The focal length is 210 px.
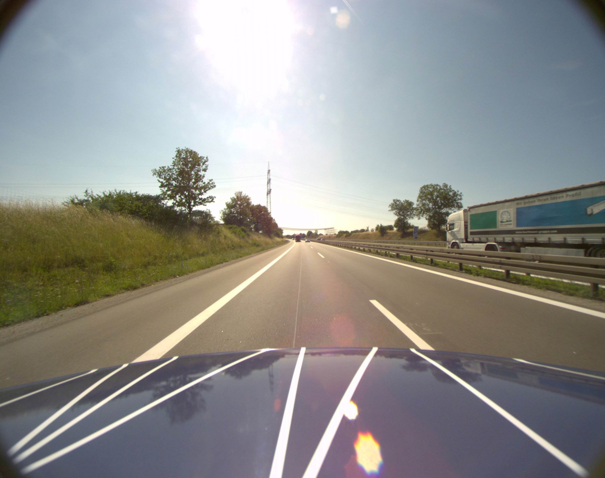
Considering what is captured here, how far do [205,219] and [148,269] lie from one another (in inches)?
527

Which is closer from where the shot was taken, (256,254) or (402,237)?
(256,254)

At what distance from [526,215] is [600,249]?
3.56 metres

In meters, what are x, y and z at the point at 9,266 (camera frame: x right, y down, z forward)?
(-9.07, 0.76, 6.56)

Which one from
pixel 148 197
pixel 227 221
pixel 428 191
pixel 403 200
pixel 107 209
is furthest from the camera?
pixel 403 200

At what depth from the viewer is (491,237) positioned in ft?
50.5

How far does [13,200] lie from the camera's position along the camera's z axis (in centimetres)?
1143

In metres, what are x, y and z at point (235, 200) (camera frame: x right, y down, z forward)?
(-16.00, -9.60, 49.56)

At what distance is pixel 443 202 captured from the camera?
3754 cm

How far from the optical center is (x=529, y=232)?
12738mm

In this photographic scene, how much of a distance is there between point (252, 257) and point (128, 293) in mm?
14108

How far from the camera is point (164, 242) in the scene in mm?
14665

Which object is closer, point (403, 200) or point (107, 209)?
point (107, 209)

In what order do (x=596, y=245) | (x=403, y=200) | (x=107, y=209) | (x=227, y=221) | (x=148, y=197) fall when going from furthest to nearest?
(x=403, y=200) > (x=227, y=221) > (x=148, y=197) > (x=107, y=209) > (x=596, y=245)

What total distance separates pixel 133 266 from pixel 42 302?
17.3ft

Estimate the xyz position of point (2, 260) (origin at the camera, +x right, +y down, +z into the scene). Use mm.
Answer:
(-9290, 574, 6561)

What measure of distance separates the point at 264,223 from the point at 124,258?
6256 centimetres

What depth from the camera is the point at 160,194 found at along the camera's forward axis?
26.2 meters

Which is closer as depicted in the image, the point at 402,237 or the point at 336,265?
the point at 336,265

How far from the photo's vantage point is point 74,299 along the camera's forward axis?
678 cm

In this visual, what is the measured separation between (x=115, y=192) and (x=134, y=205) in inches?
108

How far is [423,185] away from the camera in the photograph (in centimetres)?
3913

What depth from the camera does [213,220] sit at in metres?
24.2
